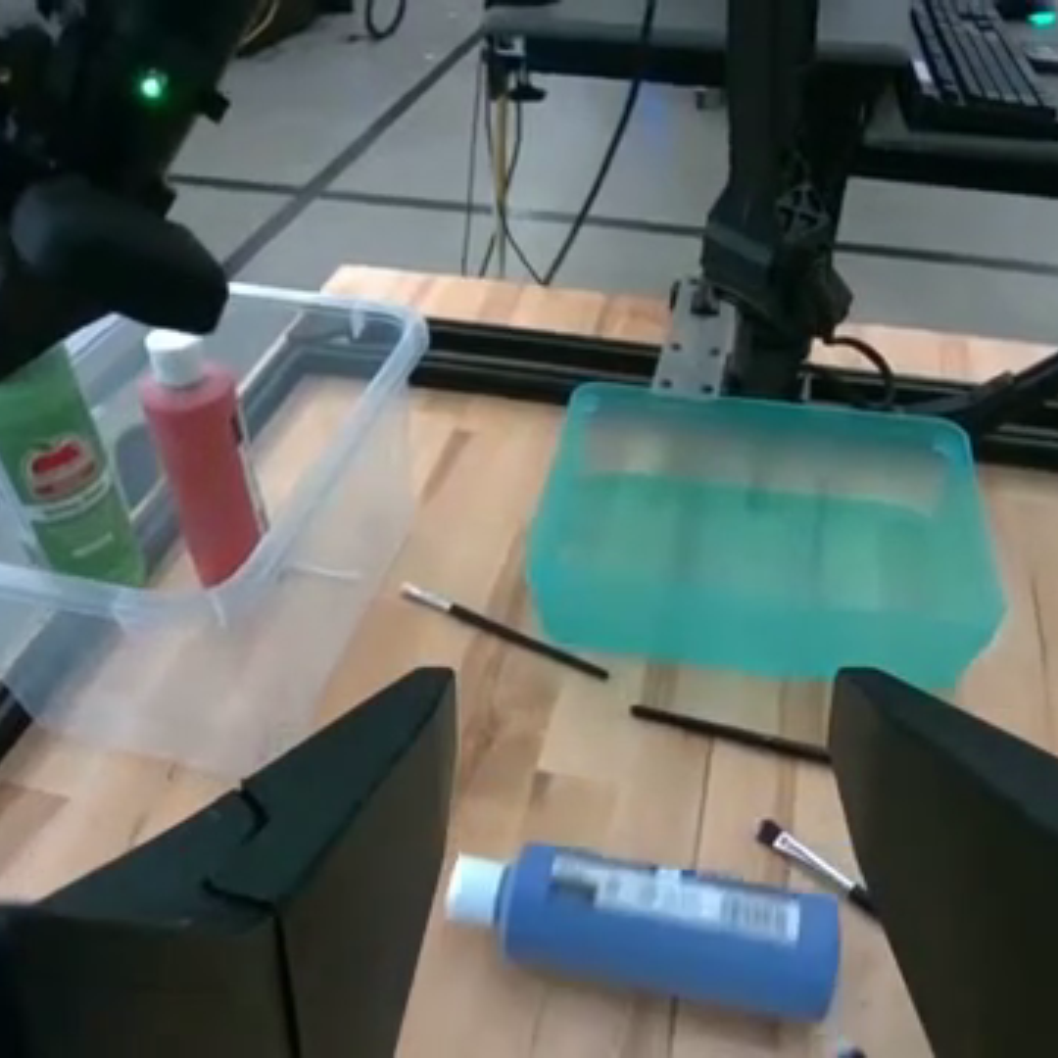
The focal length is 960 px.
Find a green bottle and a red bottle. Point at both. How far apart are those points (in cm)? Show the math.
Green bottle: pixel (51, 451), depth: about 41.0 cm
Red bottle: pixel (198, 462), depth: about 49.5 cm
Offset across the image: about 3.2 cm
Depth offset = 49.5 - 41.0 = 8.5 cm
Total distance = sqrt(offset across the image^2 + depth offset^2) = sqrt(3.2^2 + 8.5^2) = 9.1 cm
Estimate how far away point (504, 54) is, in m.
1.095
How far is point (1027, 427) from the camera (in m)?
0.687
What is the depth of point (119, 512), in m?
0.457
